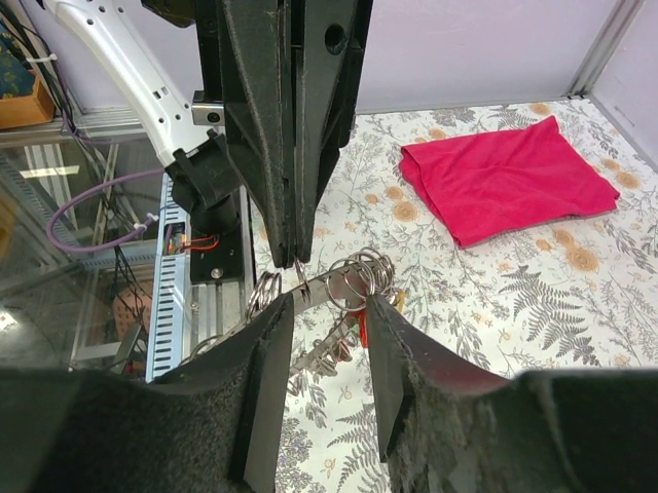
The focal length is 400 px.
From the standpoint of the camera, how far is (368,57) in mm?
739

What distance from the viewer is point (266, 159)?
0.14 m

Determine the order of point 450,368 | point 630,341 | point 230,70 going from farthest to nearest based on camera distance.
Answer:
point 630,341
point 230,70
point 450,368

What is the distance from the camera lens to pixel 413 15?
2.270 feet

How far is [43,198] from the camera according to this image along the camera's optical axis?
605mm

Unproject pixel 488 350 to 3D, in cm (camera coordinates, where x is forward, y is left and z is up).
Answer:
(49.3, -19.2, -12.3)

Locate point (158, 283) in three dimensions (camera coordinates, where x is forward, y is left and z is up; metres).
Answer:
(0.526, 0.228, -0.043)

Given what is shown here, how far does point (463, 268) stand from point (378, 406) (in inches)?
18.41

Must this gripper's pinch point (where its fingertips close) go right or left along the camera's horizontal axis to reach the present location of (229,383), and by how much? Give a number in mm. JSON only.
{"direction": "left", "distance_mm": 17}

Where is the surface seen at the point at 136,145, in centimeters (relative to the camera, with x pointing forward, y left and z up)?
(69.7, 34.3, 18.5)

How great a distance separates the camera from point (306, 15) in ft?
0.44

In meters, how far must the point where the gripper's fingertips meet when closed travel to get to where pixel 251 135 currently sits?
0.07

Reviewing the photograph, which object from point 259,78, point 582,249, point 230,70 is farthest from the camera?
point 582,249

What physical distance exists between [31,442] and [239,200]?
1.957ft

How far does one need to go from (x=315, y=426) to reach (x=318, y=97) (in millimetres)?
382

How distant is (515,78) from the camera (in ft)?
2.72

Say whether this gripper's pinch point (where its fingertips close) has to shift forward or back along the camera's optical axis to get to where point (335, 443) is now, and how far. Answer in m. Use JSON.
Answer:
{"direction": "forward", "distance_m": 0.277}

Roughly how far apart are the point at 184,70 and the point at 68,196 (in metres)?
0.29

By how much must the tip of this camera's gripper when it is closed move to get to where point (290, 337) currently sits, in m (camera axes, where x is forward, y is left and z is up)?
(-0.007, 0.014, -0.012)

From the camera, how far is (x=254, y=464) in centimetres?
8.3

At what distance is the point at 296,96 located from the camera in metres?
0.14

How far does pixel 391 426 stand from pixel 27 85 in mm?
867

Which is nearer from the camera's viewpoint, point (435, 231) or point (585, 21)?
point (435, 231)

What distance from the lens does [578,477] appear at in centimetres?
3.0

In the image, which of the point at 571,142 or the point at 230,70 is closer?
the point at 230,70

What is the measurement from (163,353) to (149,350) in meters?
0.02

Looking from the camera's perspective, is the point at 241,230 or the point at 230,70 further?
the point at 241,230
